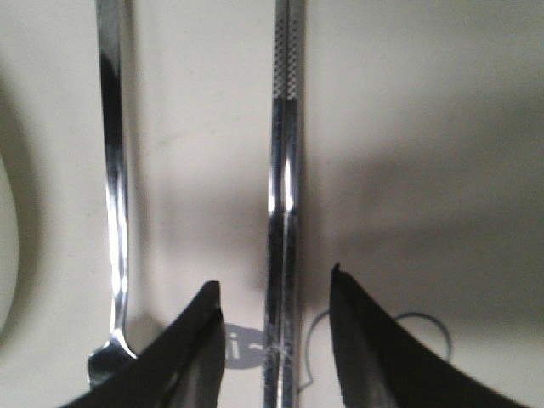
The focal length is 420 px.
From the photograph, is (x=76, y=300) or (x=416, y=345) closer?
(x=416, y=345)

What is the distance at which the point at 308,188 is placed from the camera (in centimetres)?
13.5

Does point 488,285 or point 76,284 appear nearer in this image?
point 488,285

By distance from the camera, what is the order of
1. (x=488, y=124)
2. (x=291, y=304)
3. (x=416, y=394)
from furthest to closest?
(x=291, y=304) → (x=488, y=124) → (x=416, y=394)

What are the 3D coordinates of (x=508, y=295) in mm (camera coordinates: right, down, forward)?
(74, 31, 130)

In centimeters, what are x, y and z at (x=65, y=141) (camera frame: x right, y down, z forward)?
(-7.1, -1.8, 14.8)

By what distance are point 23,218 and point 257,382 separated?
0.11 meters

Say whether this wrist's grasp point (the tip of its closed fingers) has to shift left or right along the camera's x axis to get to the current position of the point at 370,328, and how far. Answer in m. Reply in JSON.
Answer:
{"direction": "right", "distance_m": 0.017}

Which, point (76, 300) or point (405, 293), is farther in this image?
point (76, 300)

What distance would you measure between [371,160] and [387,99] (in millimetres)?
19

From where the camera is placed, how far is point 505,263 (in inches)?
5.04

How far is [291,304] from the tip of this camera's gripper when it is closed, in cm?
2.8

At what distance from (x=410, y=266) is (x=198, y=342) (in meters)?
0.08

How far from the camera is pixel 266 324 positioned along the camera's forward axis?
5.81 inches

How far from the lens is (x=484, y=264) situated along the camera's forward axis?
129mm

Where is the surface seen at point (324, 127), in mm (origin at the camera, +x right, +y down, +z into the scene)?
(17, -21, 130)

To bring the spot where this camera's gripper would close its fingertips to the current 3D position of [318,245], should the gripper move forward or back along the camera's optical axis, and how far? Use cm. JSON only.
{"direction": "forward", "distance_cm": 2.2}

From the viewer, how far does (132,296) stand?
15.8cm

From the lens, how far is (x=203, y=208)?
144 mm

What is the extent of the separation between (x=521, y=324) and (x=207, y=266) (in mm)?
103

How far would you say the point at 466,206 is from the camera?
127mm

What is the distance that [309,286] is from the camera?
14.2cm

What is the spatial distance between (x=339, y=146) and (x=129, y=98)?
0.232ft

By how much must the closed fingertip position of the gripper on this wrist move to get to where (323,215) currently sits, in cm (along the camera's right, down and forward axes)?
(1.5, -2.5, 1.9)

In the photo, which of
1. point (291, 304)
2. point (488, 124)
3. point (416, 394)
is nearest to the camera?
point (416, 394)

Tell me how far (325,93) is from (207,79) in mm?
37

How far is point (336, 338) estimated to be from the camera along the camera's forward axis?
0.11 meters
